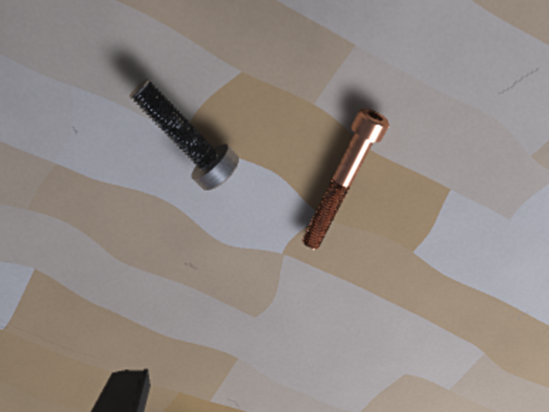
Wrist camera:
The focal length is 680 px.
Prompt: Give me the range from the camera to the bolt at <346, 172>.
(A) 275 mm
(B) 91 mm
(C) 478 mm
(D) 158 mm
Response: D

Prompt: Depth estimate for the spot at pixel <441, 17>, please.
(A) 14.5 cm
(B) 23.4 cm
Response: A

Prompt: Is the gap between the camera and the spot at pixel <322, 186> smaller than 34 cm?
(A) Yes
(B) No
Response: A

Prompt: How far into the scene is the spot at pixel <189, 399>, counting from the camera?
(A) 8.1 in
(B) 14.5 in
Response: A

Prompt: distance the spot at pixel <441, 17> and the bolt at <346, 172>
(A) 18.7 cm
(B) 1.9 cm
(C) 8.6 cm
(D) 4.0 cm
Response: D

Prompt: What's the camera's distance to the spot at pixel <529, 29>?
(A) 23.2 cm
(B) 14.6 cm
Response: B

